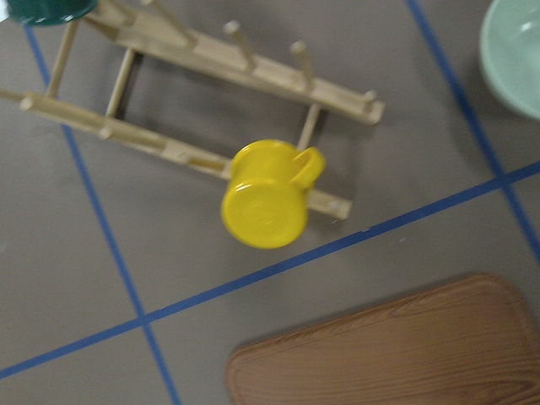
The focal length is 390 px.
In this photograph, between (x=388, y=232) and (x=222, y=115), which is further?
(x=222, y=115)

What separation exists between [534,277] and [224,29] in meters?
0.392

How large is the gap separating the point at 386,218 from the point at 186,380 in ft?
0.905

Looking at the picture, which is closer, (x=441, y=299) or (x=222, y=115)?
(x=441, y=299)

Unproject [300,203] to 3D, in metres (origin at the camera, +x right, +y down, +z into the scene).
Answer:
(0.023, 0.000, 0.299)

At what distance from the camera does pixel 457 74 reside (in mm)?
373

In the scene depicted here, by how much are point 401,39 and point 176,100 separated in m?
0.239

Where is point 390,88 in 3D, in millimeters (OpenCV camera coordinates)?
(118, -114, 385)

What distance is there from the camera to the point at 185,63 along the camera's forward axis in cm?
41.2

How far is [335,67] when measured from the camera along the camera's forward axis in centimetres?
39.4

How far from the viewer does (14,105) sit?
1.531 feet

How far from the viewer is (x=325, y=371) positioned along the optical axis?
1.259 feet

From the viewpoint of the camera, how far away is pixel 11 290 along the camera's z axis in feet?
1.536

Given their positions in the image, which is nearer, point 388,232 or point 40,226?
point 388,232

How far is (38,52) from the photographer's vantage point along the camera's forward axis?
0.461 metres

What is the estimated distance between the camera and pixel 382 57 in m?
0.386

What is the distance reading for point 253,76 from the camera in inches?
14.05

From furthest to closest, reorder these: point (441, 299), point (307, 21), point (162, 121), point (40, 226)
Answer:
point (40, 226)
point (162, 121)
point (307, 21)
point (441, 299)

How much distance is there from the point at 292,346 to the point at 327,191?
0.159 meters

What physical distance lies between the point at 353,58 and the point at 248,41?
11.2cm

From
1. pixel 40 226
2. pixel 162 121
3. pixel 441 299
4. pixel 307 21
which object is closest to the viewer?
pixel 441 299

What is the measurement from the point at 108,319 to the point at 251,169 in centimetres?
26.8

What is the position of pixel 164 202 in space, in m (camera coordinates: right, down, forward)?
(-0.115, -0.001, 0.430)
